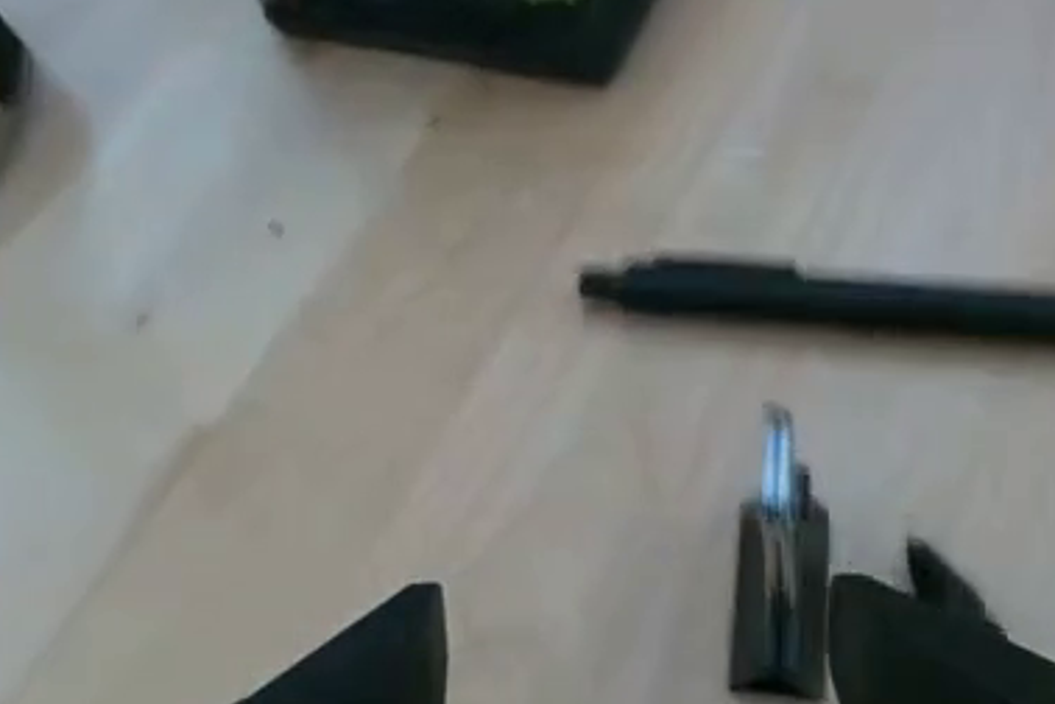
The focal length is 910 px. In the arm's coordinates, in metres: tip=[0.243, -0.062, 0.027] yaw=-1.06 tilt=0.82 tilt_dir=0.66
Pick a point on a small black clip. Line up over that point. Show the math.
Small black clip: at (777, 579)
Going straight down, the gripper lands at: (649, 684)
Gap right in the image ≈ 0.022 m
Gap up in the image ≈ 0.014 m
Image right, in the arm's axes = (cos(yaw), sin(yaw)) = (cos(-1.06), sin(-1.06)) = (0.489, -0.872)
Image up, in the arm's axes = (-sin(yaw), cos(yaw)) = (0.872, 0.489)
Move = gap right * image right + gap up * image up = 0.022 * (0.489, -0.872) + 0.014 * (0.872, 0.489) = (0.023, -0.012) m
Goal = tip + move = (0.243, -0.062) + (0.023, -0.012) = (0.266, -0.074) m
Length of the move = sqrt(0.023^2 + (-0.012)^2) = 0.026 m
Lined up before moving (within 0.02 m)? 0.026 >= 0.02, so no
